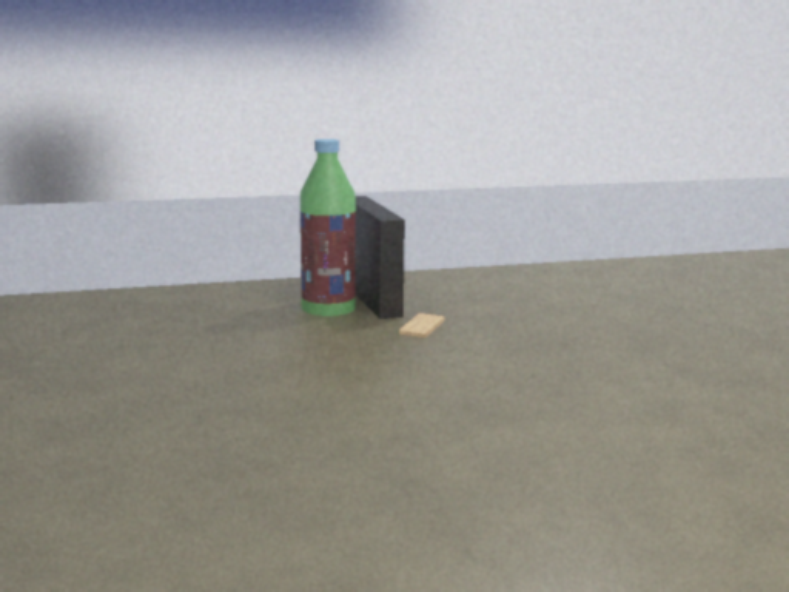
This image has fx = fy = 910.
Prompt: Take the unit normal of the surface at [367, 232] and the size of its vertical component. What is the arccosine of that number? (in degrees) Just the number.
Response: 90

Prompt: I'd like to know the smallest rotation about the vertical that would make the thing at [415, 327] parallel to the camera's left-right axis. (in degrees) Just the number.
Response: 68

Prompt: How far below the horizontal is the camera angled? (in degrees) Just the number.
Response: 17

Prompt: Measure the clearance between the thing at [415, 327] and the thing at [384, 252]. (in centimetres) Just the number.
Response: 1.7

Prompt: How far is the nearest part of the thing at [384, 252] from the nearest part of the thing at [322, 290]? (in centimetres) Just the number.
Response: 1.3

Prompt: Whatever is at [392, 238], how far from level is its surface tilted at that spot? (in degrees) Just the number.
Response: 90

